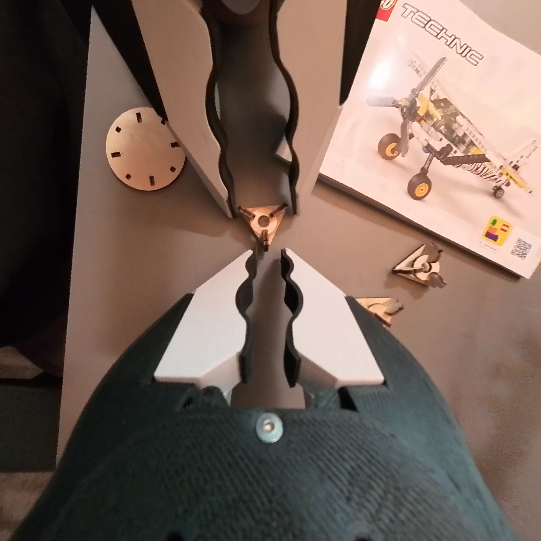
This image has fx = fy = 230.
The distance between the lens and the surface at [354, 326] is 8.0 cm.
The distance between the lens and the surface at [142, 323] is 16.7 cm.
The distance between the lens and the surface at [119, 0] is 7.6 cm.
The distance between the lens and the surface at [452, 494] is 4.1 cm.
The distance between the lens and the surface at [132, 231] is 16.0 cm.
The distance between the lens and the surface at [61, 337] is 23.8 cm.
